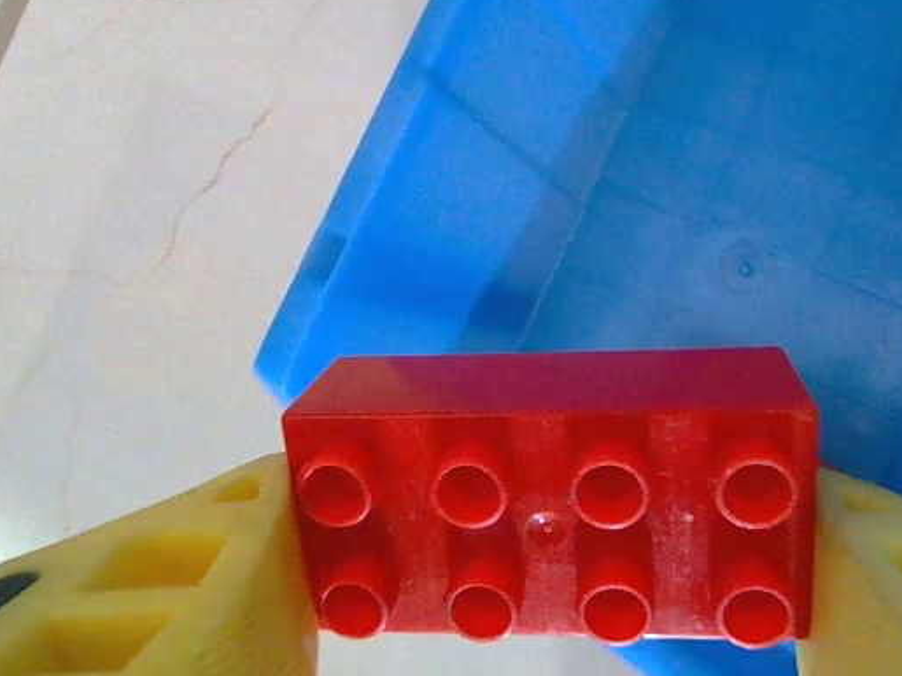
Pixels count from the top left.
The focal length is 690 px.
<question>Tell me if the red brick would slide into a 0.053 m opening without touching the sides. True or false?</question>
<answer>True.</answer>
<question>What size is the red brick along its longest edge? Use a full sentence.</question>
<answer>The actual length of the red brick is close to 0.060 m.</answer>
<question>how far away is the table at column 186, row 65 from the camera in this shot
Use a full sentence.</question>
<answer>Relative to the camera, the table sits at a depth of 0.343 m.</answer>
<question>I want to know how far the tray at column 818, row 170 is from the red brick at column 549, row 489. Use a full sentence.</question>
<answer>The real-world distance between the tray and the red brick is approximately 0.181 m.</answer>
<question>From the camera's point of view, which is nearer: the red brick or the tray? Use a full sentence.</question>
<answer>Comparing the red brick and the tray, the smaller distance from the camera belongs to the red brick.</answer>
